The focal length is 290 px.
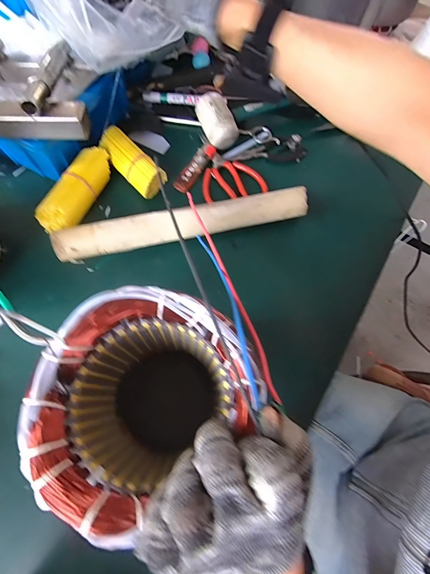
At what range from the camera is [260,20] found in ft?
0.817

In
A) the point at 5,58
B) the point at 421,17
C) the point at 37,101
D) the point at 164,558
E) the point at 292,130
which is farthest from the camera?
the point at 421,17

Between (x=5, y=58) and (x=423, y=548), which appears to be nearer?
(x=423, y=548)

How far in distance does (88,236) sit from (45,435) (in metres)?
0.255

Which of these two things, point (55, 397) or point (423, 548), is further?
point (423, 548)

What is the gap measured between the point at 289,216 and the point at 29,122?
33.3 cm

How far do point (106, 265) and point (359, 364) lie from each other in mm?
1024

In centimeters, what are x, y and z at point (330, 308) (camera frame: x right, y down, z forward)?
(17.1, 3.2, 42.5)

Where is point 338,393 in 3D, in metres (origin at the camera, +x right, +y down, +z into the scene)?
(0.220, 0.190, 0.514)

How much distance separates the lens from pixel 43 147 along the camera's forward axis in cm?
36.5

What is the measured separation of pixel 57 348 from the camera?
176 millimetres

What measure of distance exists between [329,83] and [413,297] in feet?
3.909

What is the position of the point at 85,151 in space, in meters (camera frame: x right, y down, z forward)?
(-0.181, -0.189, 0.402)

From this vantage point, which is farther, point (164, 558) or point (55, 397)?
point (55, 397)

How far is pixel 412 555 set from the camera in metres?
0.221

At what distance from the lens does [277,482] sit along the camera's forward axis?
13.3 centimetres

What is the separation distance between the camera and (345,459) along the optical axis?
1.457 feet

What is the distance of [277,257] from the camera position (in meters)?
0.424

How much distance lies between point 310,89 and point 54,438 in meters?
0.349

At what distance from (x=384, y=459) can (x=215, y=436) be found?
394mm

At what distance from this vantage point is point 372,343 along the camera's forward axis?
1102 millimetres

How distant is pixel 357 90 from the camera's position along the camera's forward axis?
9.67 inches

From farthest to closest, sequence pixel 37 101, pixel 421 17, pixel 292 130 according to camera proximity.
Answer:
1. pixel 421 17
2. pixel 292 130
3. pixel 37 101
